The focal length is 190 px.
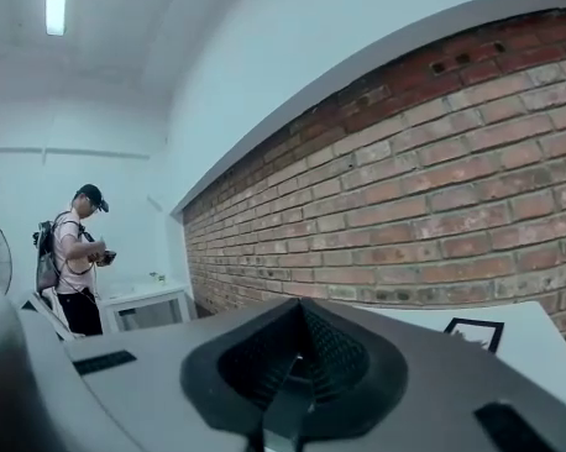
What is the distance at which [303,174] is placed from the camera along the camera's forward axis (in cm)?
66.6

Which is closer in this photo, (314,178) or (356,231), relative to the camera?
(356,231)

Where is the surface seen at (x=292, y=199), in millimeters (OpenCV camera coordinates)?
(35, -103, 716)

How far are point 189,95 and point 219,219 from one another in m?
1.197

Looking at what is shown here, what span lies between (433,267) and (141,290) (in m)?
1.610

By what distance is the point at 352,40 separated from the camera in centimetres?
32.6

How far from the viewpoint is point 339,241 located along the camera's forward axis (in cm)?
57.3

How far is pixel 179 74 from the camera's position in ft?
5.879

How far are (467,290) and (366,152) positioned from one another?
45.6 centimetres

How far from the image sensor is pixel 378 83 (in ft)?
1.373

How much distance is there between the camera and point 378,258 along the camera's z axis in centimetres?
48.0

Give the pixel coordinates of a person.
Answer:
[74,261]

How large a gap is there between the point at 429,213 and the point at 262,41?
3.053 feet

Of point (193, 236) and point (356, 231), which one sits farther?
point (193, 236)

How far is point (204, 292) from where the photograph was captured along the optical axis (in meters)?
1.580

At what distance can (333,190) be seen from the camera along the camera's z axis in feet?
1.894

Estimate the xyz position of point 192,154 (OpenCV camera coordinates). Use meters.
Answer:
(-0.649, -0.488, 1.212)

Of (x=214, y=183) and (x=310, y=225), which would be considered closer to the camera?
(x=310, y=225)
